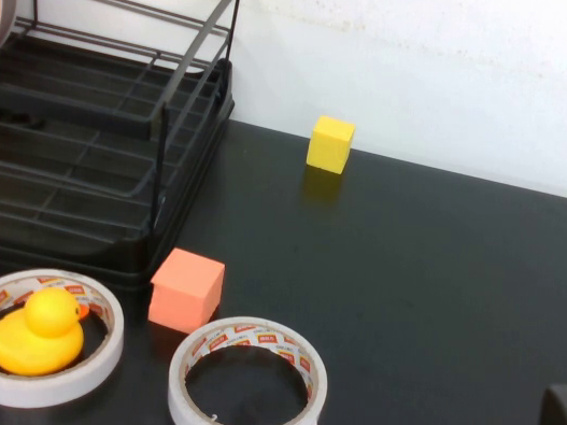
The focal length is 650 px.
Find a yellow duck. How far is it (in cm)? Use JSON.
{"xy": [37, 340], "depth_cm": 37.7}
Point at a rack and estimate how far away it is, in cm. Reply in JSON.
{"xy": [101, 141], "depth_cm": 56.0}
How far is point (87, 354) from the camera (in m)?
0.406
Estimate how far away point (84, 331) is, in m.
0.417
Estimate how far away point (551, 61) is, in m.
0.628
